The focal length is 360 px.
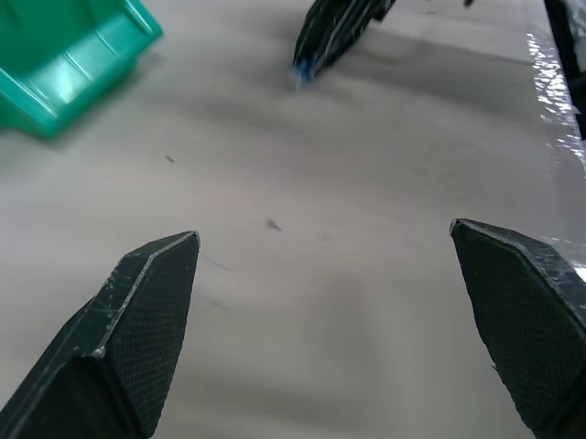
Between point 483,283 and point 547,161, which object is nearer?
point 483,283

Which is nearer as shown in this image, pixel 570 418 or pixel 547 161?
pixel 570 418

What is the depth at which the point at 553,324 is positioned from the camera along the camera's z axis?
0.06m

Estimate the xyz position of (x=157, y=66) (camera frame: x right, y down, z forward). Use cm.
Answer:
(-9.9, -11.3, 26.1)

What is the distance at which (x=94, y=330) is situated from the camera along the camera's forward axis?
5.8 centimetres

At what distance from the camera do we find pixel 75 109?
21.8cm

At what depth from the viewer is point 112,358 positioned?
57 mm

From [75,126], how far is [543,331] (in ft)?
0.81

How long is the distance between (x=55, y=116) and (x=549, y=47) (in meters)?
0.37

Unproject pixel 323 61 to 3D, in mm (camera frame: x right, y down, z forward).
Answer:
(21, -112, 253)

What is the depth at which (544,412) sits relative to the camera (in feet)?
0.21

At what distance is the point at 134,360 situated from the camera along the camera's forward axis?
6.3 cm

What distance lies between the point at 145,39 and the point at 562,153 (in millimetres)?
276

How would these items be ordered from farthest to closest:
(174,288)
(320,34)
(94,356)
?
1. (320,34)
2. (174,288)
3. (94,356)

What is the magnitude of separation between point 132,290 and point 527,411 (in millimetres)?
77

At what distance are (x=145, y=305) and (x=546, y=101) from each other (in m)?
0.29

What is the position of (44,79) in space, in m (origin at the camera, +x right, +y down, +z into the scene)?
(-0.144, -0.082, 0.206)

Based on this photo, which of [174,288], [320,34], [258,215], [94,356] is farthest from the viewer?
[320,34]

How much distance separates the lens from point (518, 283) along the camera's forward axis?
0.07 metres

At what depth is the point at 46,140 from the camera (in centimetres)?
21.0

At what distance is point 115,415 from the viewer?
6.0cm

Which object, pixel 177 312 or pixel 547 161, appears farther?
pixel 547 161

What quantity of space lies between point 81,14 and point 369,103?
0.21 m
